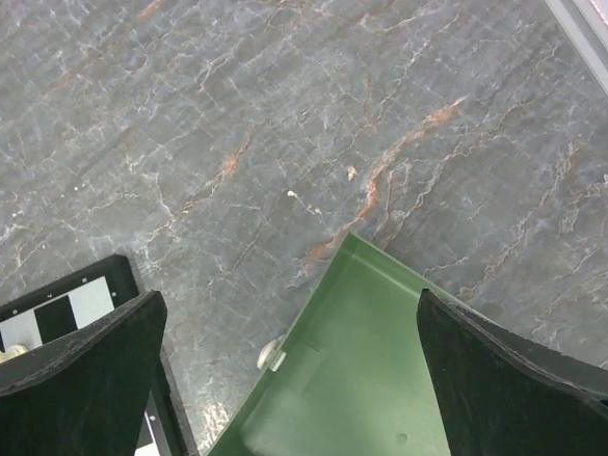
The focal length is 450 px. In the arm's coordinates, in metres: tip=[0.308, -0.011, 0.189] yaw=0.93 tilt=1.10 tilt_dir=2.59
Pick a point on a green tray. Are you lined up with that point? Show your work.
Green tray: pixel (332, 433)
Going straight down, the gripper lands at: (336, 323)
Gap right in the image ≈ -0.007 m
Gap up in the image ≈ -0.075 m
Image right, in the arm's axes = (cos(yaw), sin(yaw)) = (cos(0.93), sin(0.93)) = (0.598, 0.802)
Image up, in the arm's axes = (-sin(yaw), cos(yaw)) = (-0.802, 0.598)
Move = gap right × image right + gap up × image up = -0.007 × (0.598, 0.802) + (-0.075) × (-0.802, 0.598) = (0.056, -0.050) m
Target = tip + move = (0.308, -0.011) + (0.056, -0.050) = (0.364, -0.061) m
Length of the move = √(0.056² + (-0.050)²) = 0.075 m
Lined up (within 0.02 m)? 0.075 ≥ 0.02, so no
